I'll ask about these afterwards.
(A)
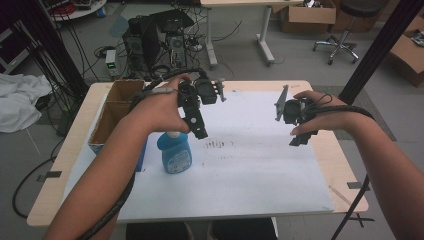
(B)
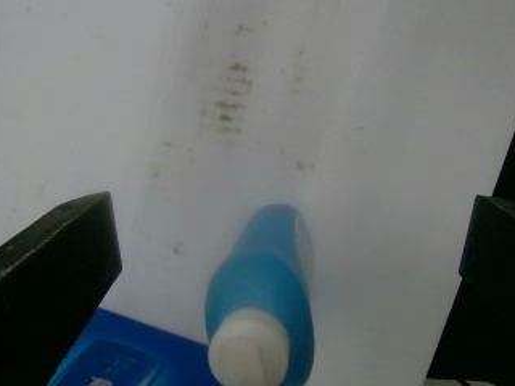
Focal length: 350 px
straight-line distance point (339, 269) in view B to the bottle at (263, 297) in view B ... 18.1 cm
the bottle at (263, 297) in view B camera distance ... 15.5 cm
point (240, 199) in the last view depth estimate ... 32.4 cm
